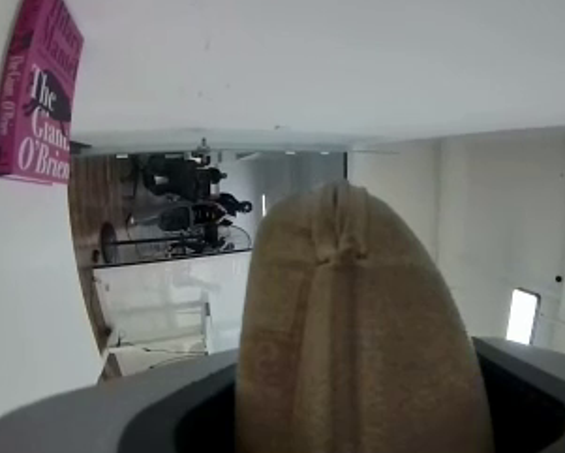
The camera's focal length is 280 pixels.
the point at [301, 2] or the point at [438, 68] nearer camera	The point at [301, 2]
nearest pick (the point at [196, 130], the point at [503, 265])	The point at [196, 130]
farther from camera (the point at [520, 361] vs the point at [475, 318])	The point at [475, 318]
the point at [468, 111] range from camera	939 millimetres
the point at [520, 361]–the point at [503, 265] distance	3056 millimetres
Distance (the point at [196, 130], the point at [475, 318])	3272 millimetres
